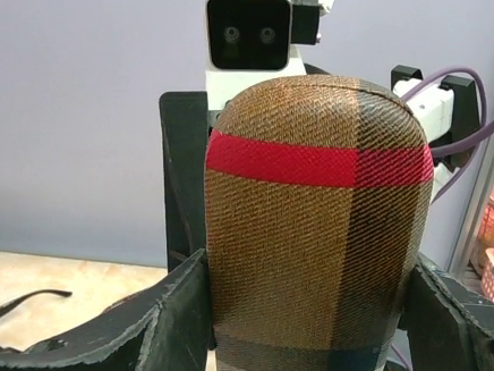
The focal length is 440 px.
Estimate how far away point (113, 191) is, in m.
0.828
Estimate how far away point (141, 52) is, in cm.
72.5
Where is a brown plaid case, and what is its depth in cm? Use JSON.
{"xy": [318, 170], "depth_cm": 10.4}
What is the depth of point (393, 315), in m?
0.134
